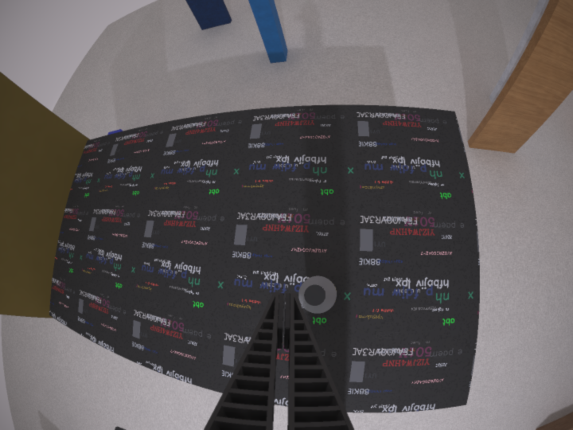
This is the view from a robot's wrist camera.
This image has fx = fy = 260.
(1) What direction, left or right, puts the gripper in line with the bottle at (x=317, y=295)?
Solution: Right
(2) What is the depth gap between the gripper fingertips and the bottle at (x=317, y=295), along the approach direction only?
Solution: Approximately 6.6 in
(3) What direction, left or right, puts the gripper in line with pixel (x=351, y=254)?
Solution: Right
